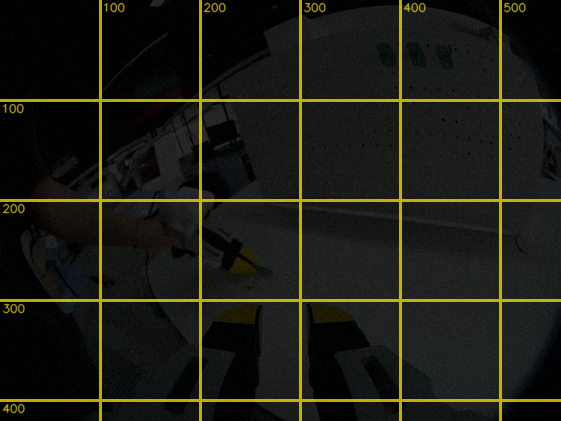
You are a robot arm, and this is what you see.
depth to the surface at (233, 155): 2.163 meters
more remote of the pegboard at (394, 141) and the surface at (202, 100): The surface at (202, 100)
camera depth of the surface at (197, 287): 0.318 meters
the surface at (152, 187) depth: 0.734 meters
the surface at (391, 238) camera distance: 0.298 meters
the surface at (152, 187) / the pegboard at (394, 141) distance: 0.960 meters
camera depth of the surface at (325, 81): 0.259 meters
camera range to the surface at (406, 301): 0.190 meters
